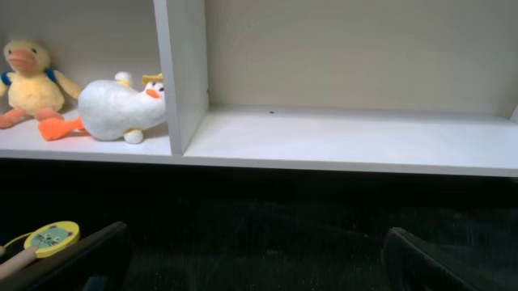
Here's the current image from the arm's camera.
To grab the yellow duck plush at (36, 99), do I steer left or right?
Left for the yellow duck plush at (36, 99).
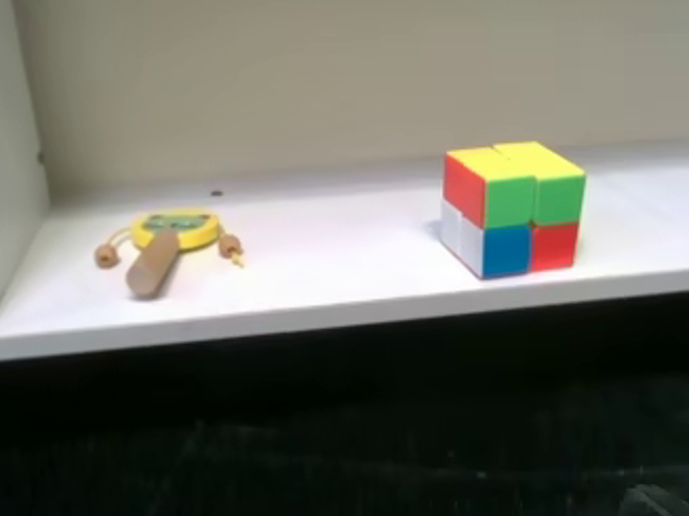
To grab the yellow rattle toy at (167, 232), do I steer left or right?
Left for the yellow rattle toy at (167, 232).
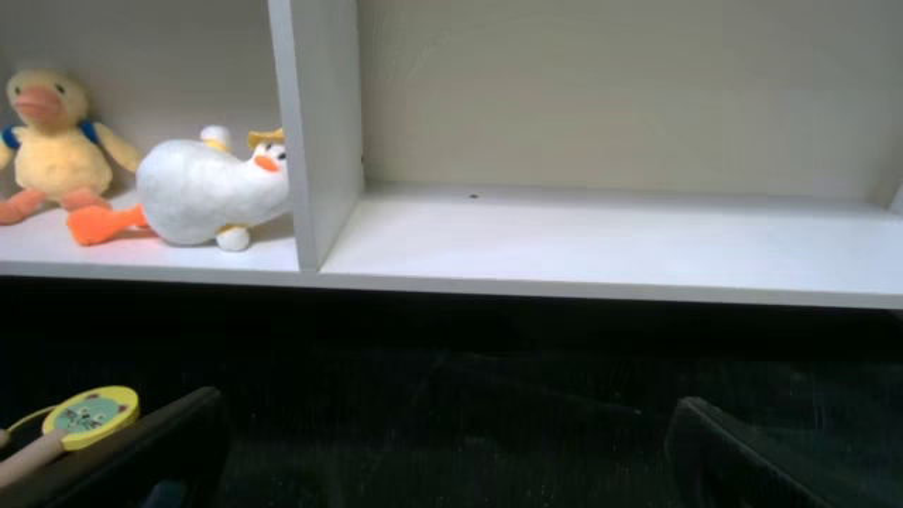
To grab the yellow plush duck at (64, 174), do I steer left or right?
Left for the yellow plush duck at (64, 174).
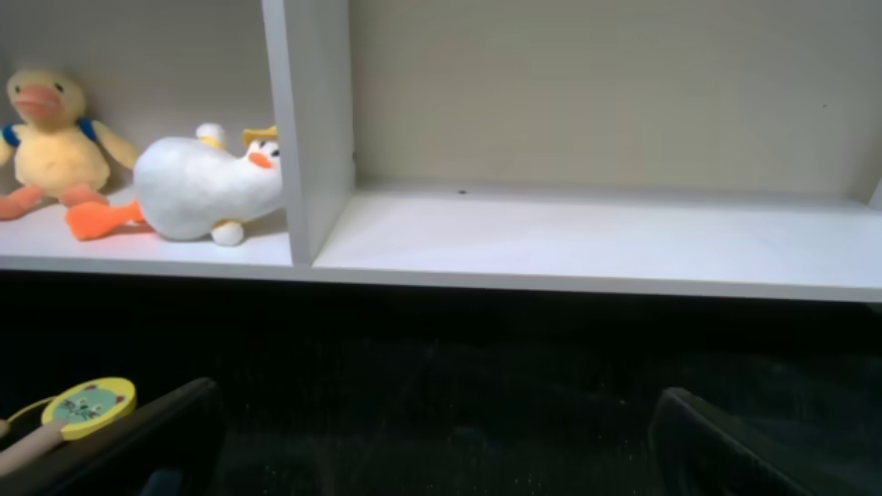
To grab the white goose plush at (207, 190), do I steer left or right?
Left for the white goose plush at (207, 190).
